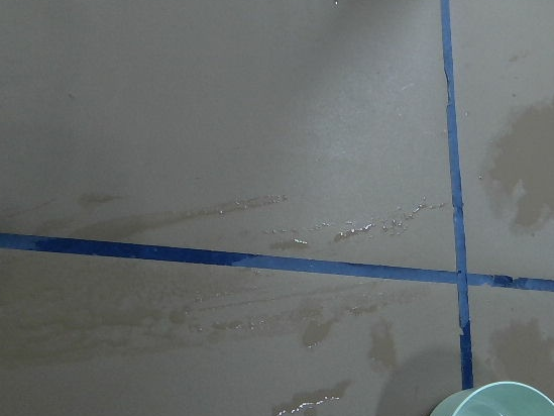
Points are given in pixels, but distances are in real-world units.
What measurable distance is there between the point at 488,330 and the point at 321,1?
0.319 m

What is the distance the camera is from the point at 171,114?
14.14 inches

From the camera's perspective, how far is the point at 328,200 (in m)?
0.376

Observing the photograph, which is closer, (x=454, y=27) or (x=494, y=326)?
(x=494, y=326)

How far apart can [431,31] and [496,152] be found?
0.131m

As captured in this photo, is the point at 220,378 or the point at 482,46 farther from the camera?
the point at 482,46

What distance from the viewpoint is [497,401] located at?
0.354 m

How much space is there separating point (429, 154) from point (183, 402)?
0.283 metres

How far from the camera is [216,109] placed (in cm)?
37.0

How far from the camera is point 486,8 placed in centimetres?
47.4

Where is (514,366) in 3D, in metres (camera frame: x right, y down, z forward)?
(0.198, 0.132, 0.382)

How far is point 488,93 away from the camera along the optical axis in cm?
44.7

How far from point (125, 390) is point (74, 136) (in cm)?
17.7

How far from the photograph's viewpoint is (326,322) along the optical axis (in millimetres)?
350

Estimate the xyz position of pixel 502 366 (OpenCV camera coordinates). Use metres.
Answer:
(0.186, 0.131, 0.379)

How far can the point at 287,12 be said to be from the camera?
1.343ft

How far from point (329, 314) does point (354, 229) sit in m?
0.071

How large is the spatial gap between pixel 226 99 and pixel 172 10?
0.276ft

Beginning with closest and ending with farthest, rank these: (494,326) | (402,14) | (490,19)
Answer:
(494,326) → (402,14) → (490,19)

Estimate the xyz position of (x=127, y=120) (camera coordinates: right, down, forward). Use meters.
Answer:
(-0.109, -0.064, 0.349)

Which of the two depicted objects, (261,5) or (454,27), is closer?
(261,5)

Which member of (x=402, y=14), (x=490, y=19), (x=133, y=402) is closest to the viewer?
(x=133, y=402)

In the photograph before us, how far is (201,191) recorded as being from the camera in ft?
1.150
